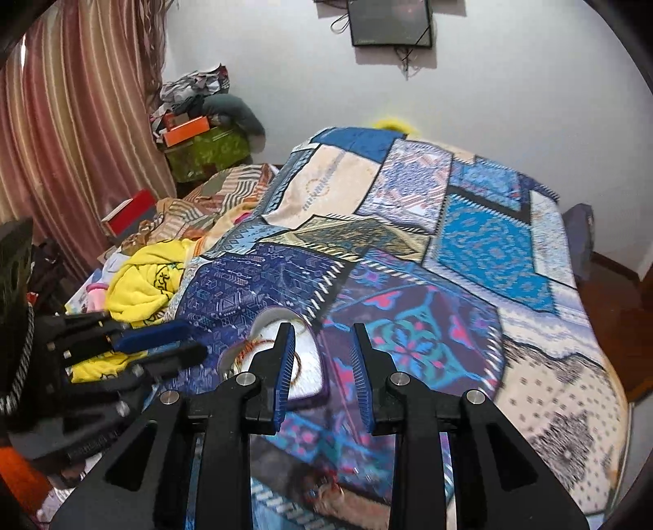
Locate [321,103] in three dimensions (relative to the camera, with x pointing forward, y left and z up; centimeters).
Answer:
(123.9, -1.8, 96.5)

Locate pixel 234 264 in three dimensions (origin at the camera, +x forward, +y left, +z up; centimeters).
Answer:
(33.3, 11.5, 0.7)

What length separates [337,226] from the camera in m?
0.457

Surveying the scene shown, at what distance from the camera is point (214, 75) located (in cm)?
116.7

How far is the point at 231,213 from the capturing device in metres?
0.615

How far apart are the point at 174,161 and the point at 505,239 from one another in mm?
1825

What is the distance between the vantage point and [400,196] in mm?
522

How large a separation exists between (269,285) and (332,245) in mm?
102

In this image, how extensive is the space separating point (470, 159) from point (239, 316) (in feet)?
2.253

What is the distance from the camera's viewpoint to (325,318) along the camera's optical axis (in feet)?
0.868

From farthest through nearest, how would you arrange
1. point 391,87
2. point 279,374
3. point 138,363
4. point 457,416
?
point 391,87
point 138,363
point 279,374
point 457,416

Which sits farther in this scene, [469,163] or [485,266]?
[469,163]

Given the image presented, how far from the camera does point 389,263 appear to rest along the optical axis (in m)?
0.311

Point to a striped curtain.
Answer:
[61, 123]

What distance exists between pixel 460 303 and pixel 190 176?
1.725 m

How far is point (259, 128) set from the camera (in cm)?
147.0

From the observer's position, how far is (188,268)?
0.389 metres

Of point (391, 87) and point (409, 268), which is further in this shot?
point (391, 87)

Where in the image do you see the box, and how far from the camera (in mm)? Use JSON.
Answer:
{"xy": [307, 366], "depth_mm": 219}
